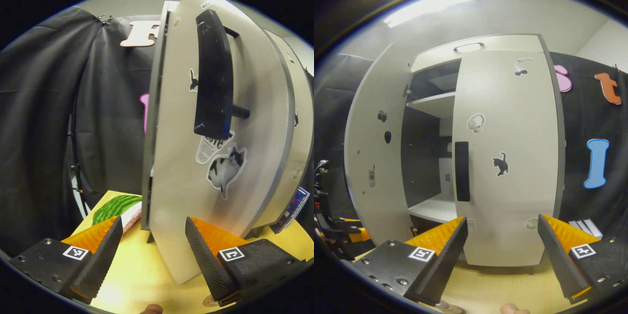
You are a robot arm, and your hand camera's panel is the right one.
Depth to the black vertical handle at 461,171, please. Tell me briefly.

The distance between the lens and the black vertical handle at 461,171 is 32.8 centimetres.

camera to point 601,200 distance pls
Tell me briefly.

In camera coordinates, point 601,200 has a depth of 47.4 centimetres.

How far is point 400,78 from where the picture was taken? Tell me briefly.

Point 400,78 lies at roughly 39.1 centimetres from the camera.

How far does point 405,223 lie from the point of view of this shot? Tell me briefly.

The camera sees point 405,223 at a depth of 44.6 centimetres.

